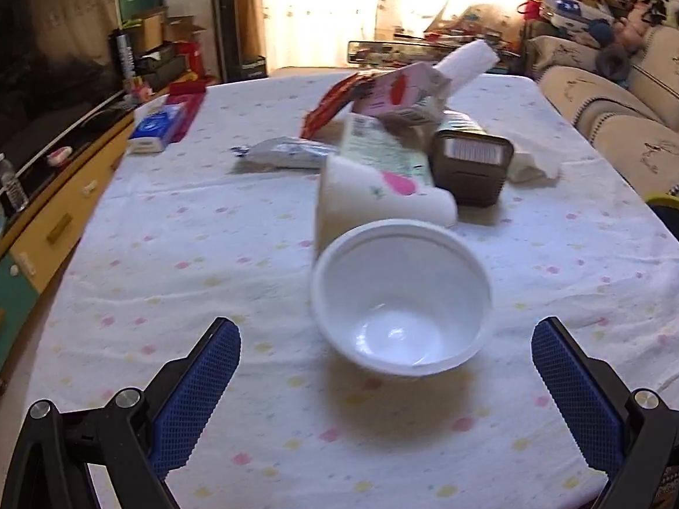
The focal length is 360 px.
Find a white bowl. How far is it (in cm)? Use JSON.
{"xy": [398, 292], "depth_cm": 22.4}
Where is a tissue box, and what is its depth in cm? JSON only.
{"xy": [152, 134], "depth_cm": 36.3}
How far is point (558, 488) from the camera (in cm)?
13.3
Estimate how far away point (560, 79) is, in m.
1.73
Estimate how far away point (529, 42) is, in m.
2.10
